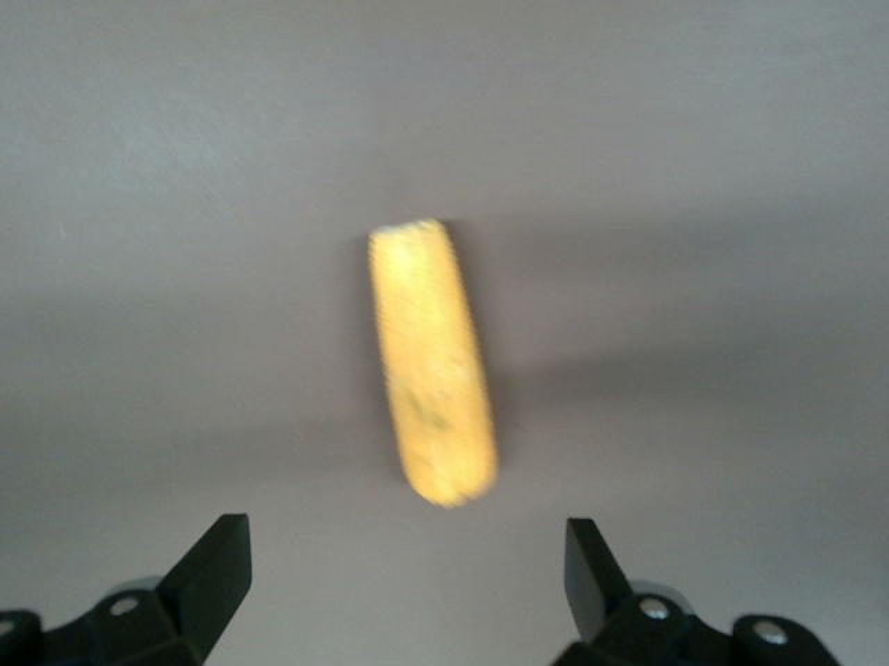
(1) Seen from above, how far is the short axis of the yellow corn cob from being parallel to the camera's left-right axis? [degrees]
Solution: 12
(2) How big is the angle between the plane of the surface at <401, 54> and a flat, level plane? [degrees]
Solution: 0
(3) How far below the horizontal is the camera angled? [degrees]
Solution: 74
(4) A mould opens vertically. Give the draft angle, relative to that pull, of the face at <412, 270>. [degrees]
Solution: 80
